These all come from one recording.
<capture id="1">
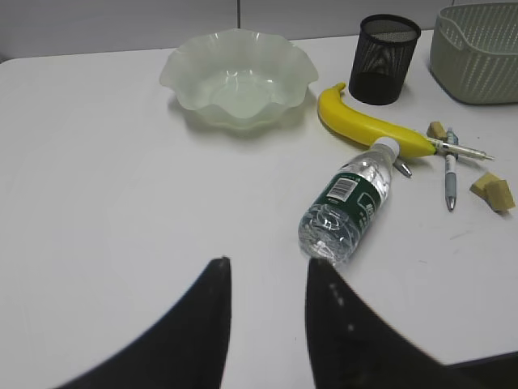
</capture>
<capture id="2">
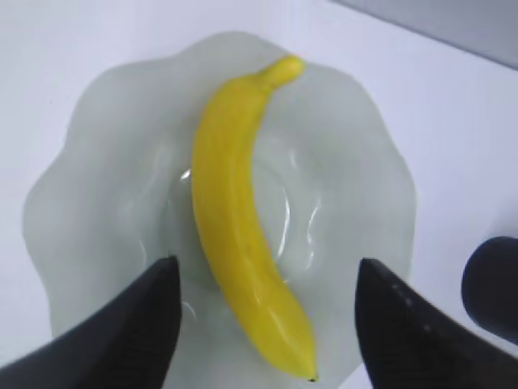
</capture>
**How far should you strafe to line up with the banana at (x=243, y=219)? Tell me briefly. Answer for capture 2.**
Probably 1.3cm to the left.

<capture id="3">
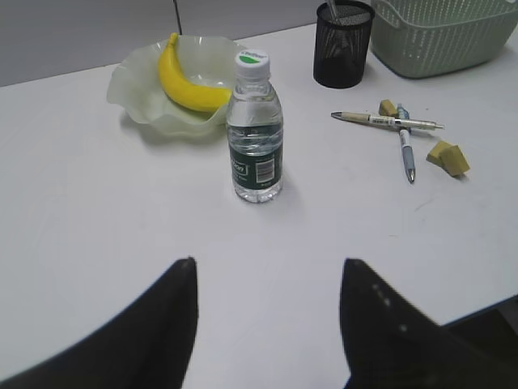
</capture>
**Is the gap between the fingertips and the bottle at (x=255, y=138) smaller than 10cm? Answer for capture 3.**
no

